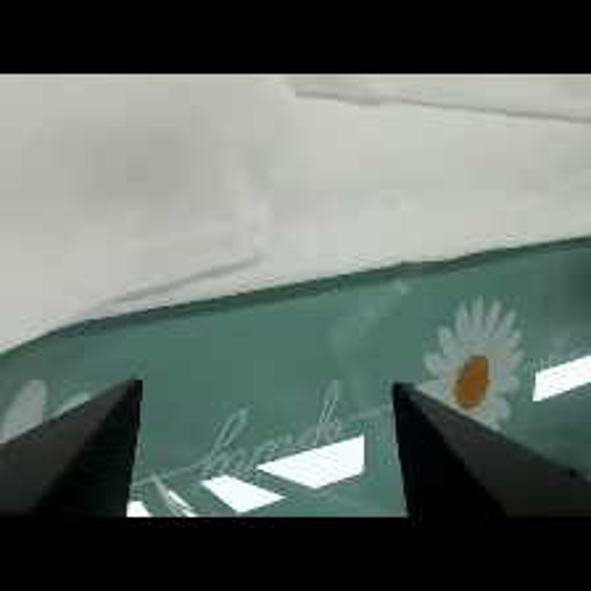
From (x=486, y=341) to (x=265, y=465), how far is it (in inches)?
8.00

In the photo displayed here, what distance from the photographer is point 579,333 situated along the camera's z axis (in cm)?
54.2

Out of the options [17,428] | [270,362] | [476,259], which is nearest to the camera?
[17,428]

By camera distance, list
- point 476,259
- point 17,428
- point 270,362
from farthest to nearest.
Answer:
point 476,259
point 270,362
point 17,428

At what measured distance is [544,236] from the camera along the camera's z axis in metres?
0.481

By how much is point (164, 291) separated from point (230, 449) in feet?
0.308

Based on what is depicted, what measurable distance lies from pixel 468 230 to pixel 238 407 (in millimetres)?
203

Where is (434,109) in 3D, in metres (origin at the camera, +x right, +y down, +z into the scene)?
(0.095, -0.118, 0.380)

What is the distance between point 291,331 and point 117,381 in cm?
10.1

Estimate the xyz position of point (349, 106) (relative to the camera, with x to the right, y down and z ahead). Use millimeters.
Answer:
(40, -107, 340)

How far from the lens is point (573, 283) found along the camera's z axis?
0.521 meters

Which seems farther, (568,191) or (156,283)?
(568,191)

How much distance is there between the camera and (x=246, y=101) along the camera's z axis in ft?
0.987

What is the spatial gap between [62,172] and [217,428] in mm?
146

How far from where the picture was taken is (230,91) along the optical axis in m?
0.294

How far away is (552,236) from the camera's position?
48.8cm

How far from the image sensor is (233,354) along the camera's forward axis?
32.1 cm

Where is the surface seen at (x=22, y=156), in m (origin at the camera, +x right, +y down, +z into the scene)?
(-0.098, -0.058, 0.245)

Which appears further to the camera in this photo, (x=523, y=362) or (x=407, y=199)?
(x=523, y=362)

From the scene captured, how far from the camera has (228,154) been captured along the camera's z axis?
0.300 m

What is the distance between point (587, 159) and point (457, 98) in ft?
0.560

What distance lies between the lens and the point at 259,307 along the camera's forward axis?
327 mm

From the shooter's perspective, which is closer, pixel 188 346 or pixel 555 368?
pixel 188 346
